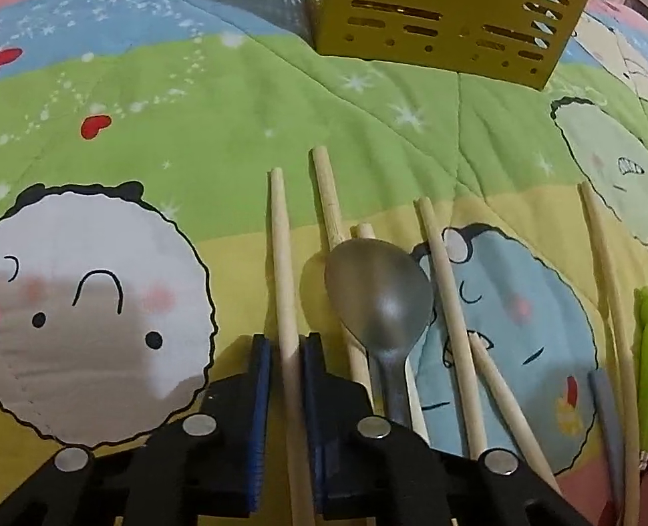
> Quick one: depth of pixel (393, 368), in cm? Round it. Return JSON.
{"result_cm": 12}
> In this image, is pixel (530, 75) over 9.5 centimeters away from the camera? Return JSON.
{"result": true}
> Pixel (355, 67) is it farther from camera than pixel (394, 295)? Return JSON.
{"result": true}
